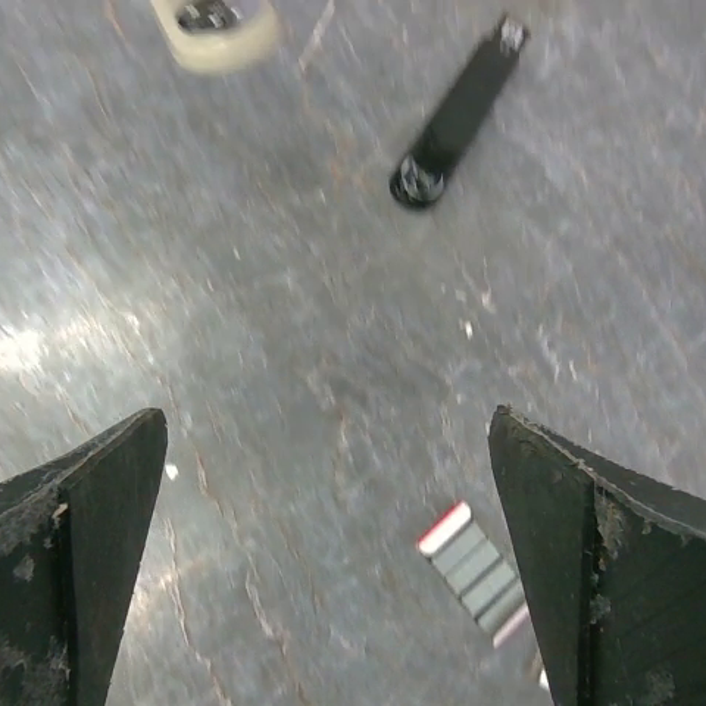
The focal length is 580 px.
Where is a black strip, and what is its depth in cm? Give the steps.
Location: (458, 116)
Edge pixels: (442, 101), (480, 126)
Size in pixels = sqrt((480 - 442)**2 + (126 - 101)**2) = 45 px
Physical size ~ 2.7 cm
Distance from the camera = focal length * physical size / size in pixels = 580 * 2.7 / 45 = 34.8 cm
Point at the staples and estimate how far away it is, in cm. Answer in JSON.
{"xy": [472, 571], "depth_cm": 33.7}
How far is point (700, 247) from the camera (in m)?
0.42
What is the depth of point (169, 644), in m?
0.31
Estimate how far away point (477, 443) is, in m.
0.36
